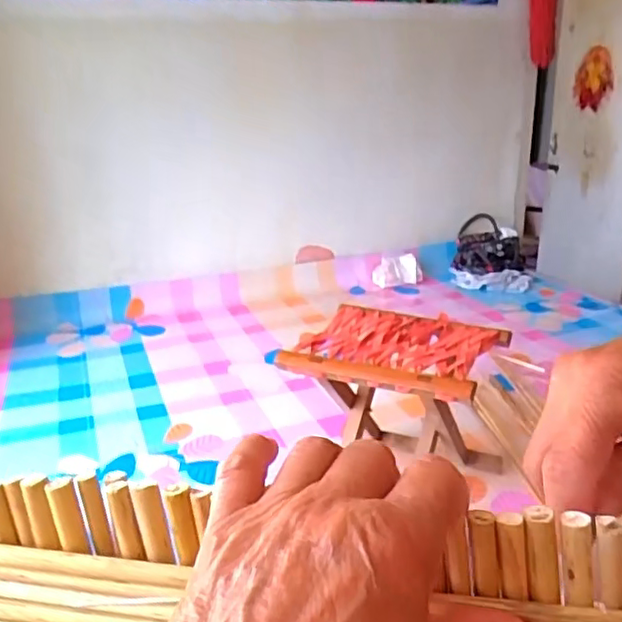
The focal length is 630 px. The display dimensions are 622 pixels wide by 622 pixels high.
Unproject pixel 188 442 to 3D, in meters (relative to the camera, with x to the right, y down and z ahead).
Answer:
(-0.219, 0.236, 1.121)

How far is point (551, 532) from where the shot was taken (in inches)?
8.15

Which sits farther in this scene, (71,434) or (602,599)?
(71,434)

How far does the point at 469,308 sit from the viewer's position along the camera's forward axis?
5.521 ft

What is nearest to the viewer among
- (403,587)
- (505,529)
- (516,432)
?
(403,587)

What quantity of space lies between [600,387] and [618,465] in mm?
31

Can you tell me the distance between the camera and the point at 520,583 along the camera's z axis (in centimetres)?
21.0

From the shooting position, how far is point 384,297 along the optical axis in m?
1.818

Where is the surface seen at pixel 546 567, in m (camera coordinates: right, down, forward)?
(0.079, 0.086, 0.209)

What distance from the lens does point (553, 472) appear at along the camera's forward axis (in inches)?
9.57

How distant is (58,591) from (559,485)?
195mm

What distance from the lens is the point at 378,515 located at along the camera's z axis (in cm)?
17.9

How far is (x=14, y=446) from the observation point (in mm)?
1087

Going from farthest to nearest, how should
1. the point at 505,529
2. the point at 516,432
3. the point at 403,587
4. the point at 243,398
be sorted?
the point at 243,398
the point at 516,432
the point at 505,529
the point at 403,587

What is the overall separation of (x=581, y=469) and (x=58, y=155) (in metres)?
1.983

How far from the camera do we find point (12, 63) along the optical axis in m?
1.662

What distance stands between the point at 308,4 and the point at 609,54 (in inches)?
45.66

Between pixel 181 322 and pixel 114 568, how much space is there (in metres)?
1.427

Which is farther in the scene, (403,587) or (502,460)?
(502,460)

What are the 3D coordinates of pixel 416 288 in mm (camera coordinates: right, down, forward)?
(310, -66, 1838)

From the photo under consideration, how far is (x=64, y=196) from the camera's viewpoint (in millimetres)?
2035

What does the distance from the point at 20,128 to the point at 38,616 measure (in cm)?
186.6
